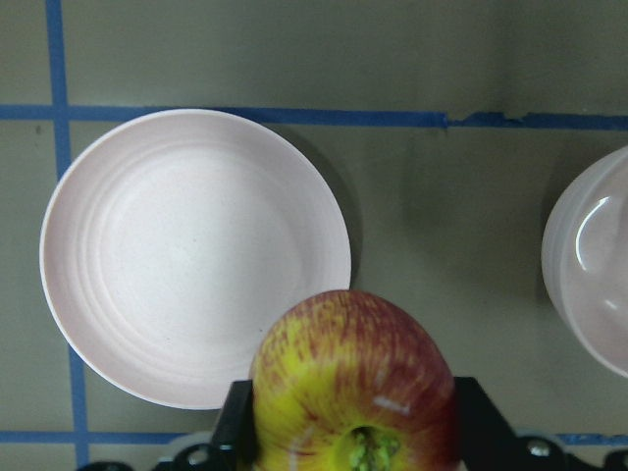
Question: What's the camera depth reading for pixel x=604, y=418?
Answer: ~34.9 cm

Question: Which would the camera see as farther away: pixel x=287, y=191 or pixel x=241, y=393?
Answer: pixel x=287, y=191

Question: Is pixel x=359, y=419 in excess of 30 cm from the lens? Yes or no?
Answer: no

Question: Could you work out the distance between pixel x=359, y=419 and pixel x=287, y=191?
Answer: ~19.6 cm

